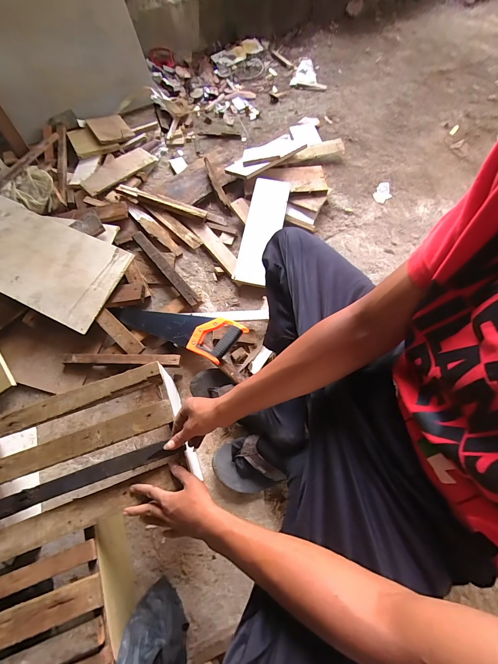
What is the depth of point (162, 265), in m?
0.868
